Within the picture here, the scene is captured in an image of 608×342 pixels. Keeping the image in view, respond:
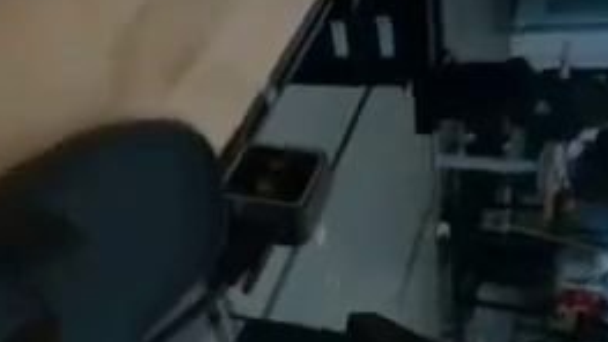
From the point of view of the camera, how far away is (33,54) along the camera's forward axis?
25.3cm

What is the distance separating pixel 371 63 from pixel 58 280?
0.688 m

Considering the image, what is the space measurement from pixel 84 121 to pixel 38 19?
0.046 metres

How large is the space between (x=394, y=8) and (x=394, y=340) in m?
0.733

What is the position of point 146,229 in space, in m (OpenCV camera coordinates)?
(-0.058, 0.021, 0.269)

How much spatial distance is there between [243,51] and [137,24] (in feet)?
0.390

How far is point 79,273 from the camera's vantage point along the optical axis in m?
0.198

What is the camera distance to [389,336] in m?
0.098

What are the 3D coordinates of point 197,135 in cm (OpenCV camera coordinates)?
(-4.3, -1.4, 30.0)

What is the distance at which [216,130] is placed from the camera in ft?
1.322

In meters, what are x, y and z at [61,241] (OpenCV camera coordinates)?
(-0.066, 0.019, 0.196)

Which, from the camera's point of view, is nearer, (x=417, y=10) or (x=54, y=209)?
(x=54, y=209)

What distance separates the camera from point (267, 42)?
0.463m

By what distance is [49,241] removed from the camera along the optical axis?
0.631ft

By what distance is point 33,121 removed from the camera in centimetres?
25.5

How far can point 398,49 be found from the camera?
0.835 m

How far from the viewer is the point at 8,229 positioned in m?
0.188

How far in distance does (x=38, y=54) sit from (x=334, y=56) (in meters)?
0.616

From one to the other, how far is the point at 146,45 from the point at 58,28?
0.064 metres
